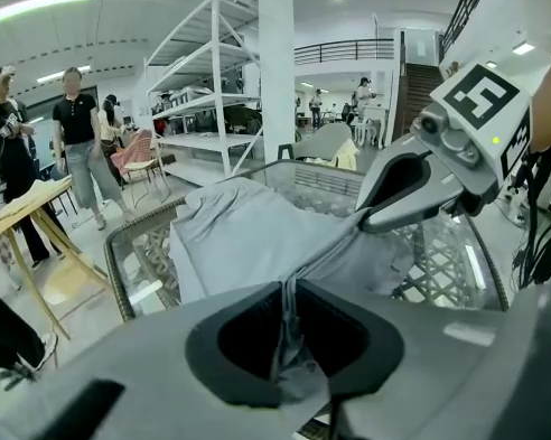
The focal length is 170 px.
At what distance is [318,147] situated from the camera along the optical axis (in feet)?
3.54

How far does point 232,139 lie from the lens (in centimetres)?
153.1

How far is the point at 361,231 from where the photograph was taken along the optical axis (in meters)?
0.16

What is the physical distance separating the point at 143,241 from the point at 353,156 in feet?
2.99

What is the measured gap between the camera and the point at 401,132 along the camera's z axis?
6.665 ft

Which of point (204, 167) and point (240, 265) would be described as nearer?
point (240, 265)

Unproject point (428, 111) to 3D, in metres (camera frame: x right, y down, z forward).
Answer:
(0.141, -0.096, 0.101)

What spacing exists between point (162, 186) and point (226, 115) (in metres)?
1.36

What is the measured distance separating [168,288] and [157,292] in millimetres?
16

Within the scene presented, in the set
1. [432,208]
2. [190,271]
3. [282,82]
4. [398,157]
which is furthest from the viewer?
[282,82]

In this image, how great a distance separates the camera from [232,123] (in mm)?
1940

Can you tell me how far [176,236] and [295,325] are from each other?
195mm

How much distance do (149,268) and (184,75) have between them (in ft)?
7.24

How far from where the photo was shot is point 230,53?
98.4 cm

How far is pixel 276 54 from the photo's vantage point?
98.8cm

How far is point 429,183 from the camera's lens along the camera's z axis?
115 mm

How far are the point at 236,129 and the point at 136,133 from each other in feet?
5.16

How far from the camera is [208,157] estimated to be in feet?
8.49

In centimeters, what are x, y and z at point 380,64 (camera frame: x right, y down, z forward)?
(335.1, -489.7, 346.7)

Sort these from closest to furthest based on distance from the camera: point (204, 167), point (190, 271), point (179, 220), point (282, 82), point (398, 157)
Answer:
point (398, 157), point (190, 271), point (179, 220), point (282, 82), point (204, 167)

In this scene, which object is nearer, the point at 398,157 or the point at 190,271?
the point at 398,157

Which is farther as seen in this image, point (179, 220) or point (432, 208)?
point (179, 220)

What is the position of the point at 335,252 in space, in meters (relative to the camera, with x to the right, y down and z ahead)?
(0.051, 0.029, 0.140)
